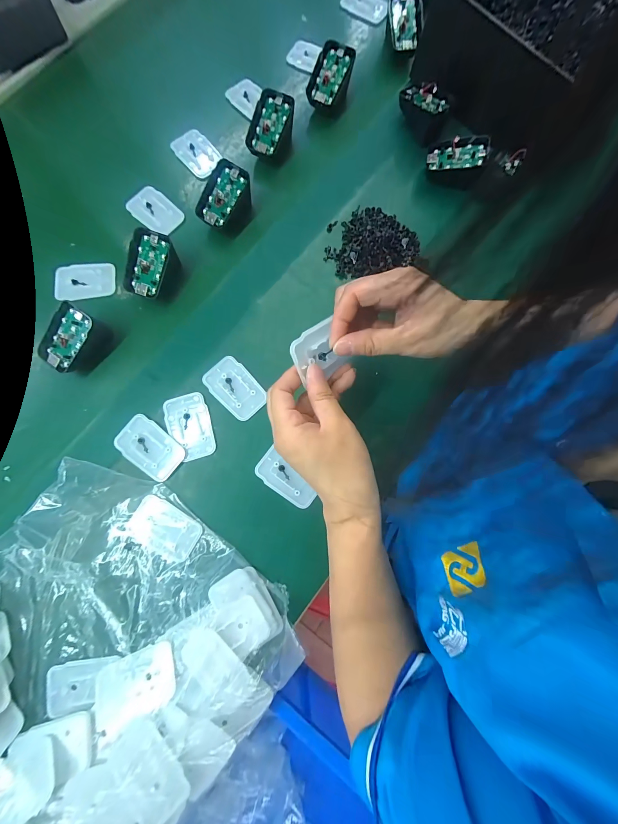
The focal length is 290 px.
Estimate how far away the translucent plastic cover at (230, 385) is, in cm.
31.6
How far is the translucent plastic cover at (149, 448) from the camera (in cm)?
30.1
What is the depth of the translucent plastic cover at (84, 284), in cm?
34.1
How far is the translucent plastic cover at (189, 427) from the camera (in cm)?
30.6
